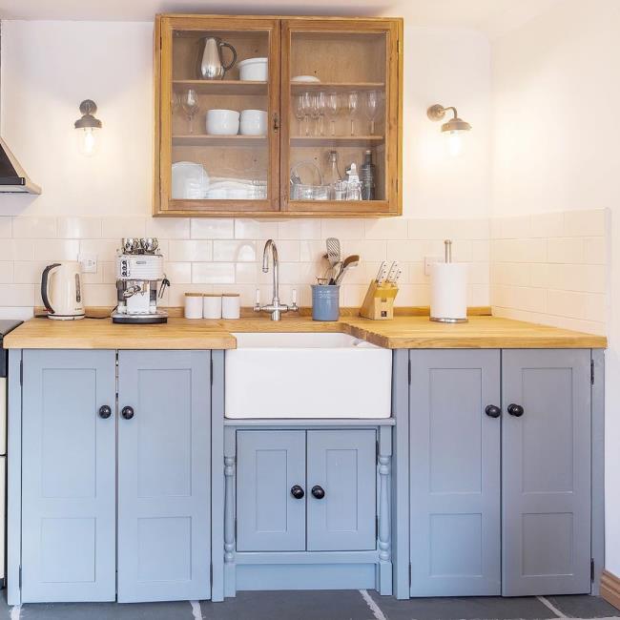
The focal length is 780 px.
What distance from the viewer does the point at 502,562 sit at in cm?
256

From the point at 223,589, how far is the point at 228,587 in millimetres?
21

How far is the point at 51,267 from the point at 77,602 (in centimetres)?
129

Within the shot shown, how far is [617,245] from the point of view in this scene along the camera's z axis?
2512mm

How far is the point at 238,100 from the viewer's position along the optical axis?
3.07m

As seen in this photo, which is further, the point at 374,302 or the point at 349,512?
the point at 374,302

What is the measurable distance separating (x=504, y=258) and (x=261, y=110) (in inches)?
47.2

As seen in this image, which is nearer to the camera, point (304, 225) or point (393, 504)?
point (393, 504)

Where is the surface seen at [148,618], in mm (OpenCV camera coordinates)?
(-502, 957, 2424)

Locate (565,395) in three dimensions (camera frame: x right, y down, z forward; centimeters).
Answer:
(83, 28, 255)

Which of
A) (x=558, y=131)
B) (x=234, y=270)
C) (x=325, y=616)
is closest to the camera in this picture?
(x=325, y=616)

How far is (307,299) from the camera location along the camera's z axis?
11.2ft

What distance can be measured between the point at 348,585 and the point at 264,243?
1457mm

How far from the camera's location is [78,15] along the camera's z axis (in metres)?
3.20

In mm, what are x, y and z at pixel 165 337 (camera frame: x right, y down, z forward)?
(-464, 87, 2508)

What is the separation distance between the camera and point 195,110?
3.06 meters

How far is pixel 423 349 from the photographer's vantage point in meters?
2.52

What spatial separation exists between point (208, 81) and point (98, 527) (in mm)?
1693

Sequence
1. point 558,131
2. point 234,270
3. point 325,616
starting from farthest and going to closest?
point 234,270, point 558,131, point 325,616

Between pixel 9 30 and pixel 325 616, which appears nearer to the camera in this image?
pixel 325 616

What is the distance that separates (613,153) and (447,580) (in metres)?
1.49

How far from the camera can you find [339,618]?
2.42m

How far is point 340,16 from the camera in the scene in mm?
3131
